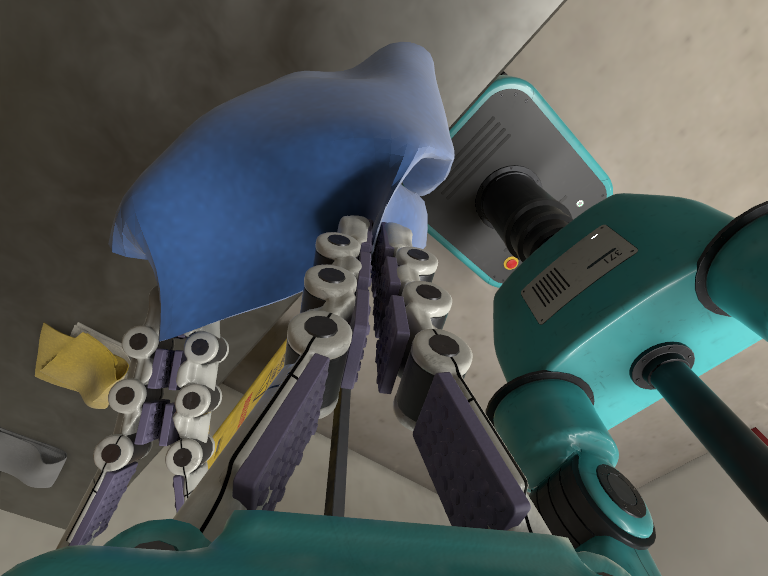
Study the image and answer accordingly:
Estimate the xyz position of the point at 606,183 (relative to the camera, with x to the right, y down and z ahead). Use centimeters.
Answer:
(64.9, -30.5, 115.5)

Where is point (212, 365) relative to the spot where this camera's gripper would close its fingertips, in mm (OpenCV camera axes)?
(-78, 46, 41)

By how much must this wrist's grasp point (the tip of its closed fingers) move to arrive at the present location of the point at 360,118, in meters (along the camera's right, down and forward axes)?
(-0.005, -0.059, 0.009)

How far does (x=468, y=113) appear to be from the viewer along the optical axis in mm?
1045

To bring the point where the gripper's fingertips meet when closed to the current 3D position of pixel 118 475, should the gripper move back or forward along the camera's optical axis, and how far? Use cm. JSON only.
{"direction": "forward", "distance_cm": 2.4}

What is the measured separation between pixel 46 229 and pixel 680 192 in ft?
5.856

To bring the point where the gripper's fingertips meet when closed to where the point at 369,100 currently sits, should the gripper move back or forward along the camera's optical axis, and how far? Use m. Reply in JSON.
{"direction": "forward", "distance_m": 0.023}

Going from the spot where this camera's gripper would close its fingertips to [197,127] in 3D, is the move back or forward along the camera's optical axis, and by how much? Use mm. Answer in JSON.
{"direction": "forward", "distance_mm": 21}

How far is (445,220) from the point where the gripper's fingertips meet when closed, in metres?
1.085

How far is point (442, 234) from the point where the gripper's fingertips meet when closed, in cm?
110.0

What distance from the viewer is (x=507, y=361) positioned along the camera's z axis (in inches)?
26.97

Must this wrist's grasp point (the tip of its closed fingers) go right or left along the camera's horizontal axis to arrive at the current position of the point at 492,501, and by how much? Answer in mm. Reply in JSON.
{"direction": "right", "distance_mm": 24}

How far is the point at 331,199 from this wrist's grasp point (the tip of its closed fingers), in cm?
3.7

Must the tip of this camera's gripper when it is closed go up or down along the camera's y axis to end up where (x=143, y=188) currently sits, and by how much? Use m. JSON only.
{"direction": "up", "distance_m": 0.031}

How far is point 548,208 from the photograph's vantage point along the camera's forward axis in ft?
2.964

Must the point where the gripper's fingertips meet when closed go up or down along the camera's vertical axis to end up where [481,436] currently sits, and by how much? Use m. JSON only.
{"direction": "down", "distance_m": 0.037}

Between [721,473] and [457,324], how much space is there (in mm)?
1779

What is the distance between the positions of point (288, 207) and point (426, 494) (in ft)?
8.108

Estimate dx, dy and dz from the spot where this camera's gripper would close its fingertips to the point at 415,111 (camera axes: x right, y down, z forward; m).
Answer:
(0.019, -0.073, 0.033)

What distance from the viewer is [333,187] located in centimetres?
16.3
